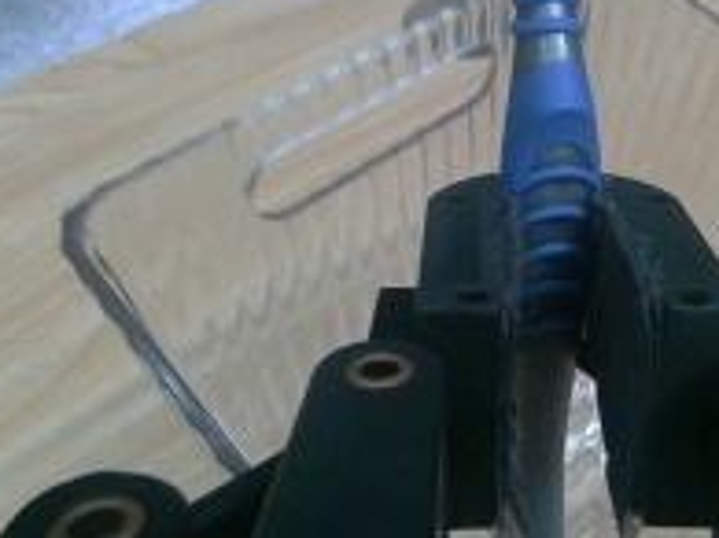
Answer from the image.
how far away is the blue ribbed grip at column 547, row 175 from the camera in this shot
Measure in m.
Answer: That's 0.104 meters.
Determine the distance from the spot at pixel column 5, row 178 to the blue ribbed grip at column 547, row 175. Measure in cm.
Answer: My estimate is 23.4 centimeters.
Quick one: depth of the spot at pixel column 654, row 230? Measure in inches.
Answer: Estimated at 3.5 inches.
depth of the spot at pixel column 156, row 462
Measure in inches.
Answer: Looks like 8.6 inches.
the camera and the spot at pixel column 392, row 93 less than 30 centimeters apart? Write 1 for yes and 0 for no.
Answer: 1
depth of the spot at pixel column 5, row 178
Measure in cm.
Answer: Estimated at 28.8 centimeters.
